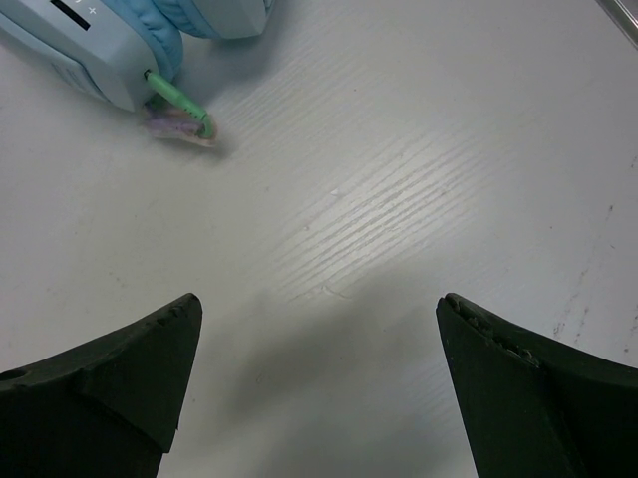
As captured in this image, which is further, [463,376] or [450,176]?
[450,176]

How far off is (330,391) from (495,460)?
4.59 inches

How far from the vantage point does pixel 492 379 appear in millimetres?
102

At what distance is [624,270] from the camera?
198mm

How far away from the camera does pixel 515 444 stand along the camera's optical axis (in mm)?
90

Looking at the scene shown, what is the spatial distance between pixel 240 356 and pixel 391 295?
0.088 metres

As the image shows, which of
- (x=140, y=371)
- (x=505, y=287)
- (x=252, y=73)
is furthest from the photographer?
(x=252, y=73)

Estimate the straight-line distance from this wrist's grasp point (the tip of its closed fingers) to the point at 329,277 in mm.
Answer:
64

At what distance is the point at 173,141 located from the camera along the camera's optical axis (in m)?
0.228

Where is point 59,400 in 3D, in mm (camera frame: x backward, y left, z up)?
(-68, 47, -28)

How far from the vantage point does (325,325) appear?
0.690 ft

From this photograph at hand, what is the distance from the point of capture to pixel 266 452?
0.208 m

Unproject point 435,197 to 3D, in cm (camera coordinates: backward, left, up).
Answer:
(-21.0, -6.0, 2.4)

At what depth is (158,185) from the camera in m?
0.226

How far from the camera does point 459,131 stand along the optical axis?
0.692ft

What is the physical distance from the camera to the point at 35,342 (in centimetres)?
22.7

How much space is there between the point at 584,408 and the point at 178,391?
0.110 meters

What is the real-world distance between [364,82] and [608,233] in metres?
0.152

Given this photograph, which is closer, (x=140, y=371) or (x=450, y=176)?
(x=140, y=371)

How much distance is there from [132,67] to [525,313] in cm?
22.1

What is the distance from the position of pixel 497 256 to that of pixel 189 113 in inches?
6.74

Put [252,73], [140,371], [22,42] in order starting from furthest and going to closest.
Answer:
1. [252,73]
2. [22,42]
3. [140,371]

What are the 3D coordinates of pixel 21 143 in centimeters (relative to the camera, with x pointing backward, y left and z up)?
(-23.7, 18.5, 6.0)

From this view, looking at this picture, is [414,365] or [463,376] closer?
[463,376]

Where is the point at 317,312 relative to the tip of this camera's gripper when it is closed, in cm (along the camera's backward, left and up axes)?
(-6.3, 0.1, -1.5)

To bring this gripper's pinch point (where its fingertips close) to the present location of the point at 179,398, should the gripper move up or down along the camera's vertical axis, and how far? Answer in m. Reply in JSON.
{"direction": "down", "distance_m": 0.027}

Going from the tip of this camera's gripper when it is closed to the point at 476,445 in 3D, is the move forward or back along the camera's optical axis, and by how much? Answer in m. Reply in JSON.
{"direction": "back", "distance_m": 0.035}
